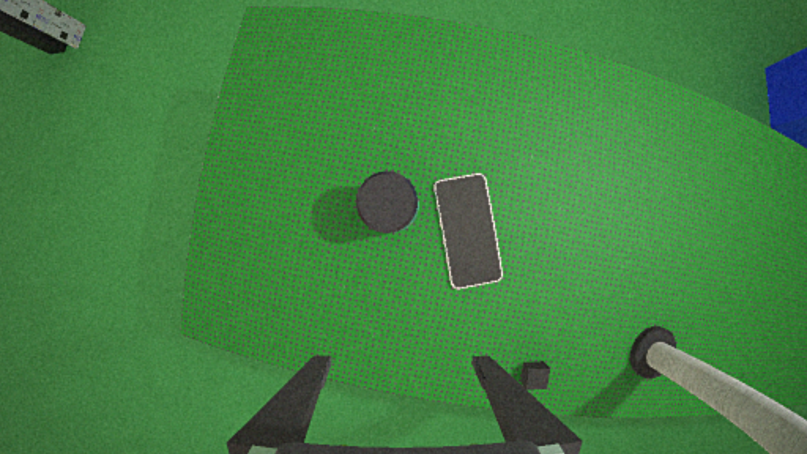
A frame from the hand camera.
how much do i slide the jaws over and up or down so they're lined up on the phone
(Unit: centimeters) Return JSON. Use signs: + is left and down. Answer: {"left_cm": -10.5, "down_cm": -1.4}
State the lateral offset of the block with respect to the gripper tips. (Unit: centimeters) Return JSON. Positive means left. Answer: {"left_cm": -20.5}
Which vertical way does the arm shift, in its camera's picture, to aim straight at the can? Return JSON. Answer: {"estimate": "up"}
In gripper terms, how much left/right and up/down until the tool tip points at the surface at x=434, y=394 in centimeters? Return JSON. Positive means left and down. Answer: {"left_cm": -6.0, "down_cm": 23.9}
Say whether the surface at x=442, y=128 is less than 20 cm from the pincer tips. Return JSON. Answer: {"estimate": false}
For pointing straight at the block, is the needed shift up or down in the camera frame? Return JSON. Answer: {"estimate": "down"}
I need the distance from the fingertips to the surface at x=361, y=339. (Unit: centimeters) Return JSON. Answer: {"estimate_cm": 41.2}
